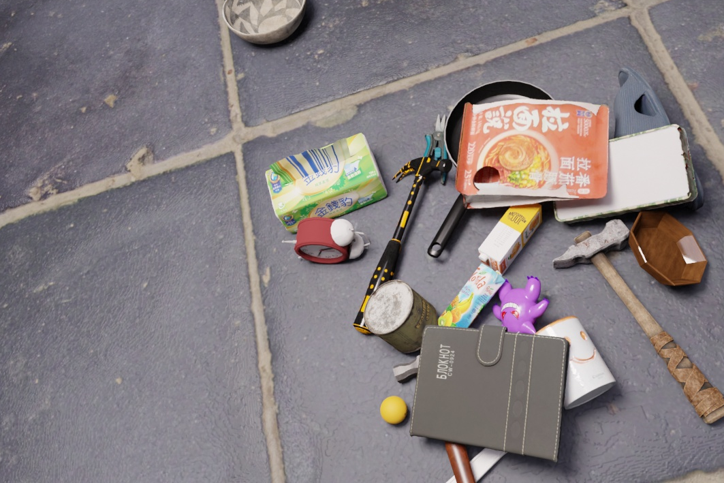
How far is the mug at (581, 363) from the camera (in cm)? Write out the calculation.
Endpoints: (559, 318), (592, 399)
True span ≈ 12.3 cm
Apparent span = √((592 - 559)² + (399 - 318)²) = 87 px
Focal length ≈ 620 px
Depth = focal length × true span / apparent span = 620 × 12.3 / 87 = 87.7 cm
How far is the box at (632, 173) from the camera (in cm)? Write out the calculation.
Endpoints: (554, 202), (695, 177)
True span ≈ 21.8 cm
Apparent span = √((695 - 554)² + (202 - 177)²) = 143 px
Depth = focal length × true span / apparent span = 620 × 21.8 / 143 = 94.5 cm
